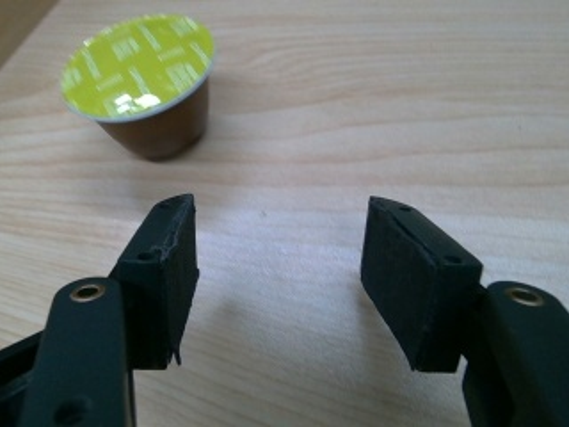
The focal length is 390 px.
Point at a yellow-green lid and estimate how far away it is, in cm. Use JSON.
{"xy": [139, 66], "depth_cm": 12.4}
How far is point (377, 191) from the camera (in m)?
0.13
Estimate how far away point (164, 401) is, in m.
0.11
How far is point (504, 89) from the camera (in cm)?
14.5
